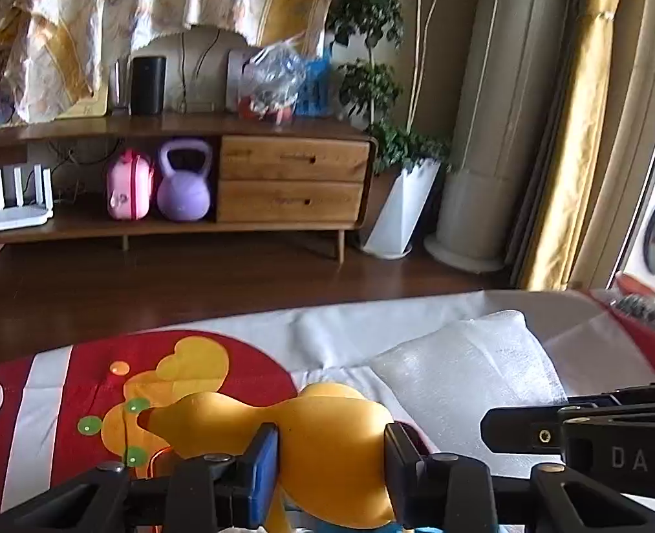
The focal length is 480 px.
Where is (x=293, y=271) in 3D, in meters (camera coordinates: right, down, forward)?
(-0.117, 0.015, 1.693)

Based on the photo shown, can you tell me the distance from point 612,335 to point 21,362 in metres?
0.655

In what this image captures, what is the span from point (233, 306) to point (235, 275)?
180mm

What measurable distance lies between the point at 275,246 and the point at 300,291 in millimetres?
311

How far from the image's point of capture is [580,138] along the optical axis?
59.79 inches

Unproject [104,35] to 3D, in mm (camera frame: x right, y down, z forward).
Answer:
(-738, -793, 1371)

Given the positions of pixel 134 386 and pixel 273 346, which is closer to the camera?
pixel 134 386

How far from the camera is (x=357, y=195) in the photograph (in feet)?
5.581

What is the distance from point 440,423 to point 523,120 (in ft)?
5.616

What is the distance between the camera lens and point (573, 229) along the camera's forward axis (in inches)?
65.56

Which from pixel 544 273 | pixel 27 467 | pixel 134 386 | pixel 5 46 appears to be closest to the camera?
pixel 27 467

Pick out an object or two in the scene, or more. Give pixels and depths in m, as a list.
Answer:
- sleeve (465,366): 0.203 m
- soft yellow duck toy (329,451): 0.129 m
- low wooden cabinet (184,226): 1.556 m

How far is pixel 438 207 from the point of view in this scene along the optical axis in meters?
2.055

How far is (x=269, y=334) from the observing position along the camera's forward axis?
20.07 inches

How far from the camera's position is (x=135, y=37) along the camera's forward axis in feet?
4.513

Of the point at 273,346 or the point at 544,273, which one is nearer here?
the point at 273,346

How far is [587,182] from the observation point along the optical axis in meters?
1.592

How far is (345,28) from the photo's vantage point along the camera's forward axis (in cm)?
155.4
